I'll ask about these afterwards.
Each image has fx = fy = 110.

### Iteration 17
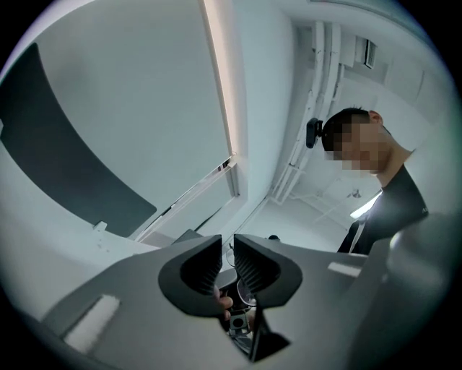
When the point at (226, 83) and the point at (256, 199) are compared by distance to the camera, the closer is the point at (226, 83).

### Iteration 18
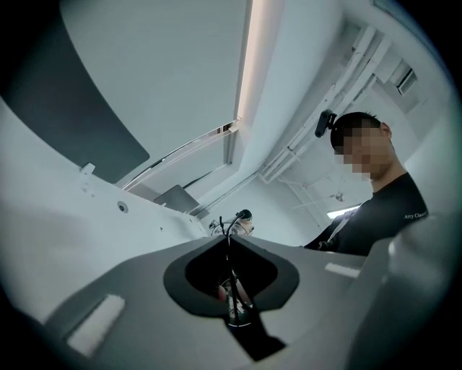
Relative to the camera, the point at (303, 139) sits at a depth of 140 centimetres.
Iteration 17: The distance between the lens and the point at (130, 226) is 39 centimetres.
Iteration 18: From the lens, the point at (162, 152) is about 68 centimetres away.
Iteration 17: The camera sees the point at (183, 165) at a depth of 69 centimetres.
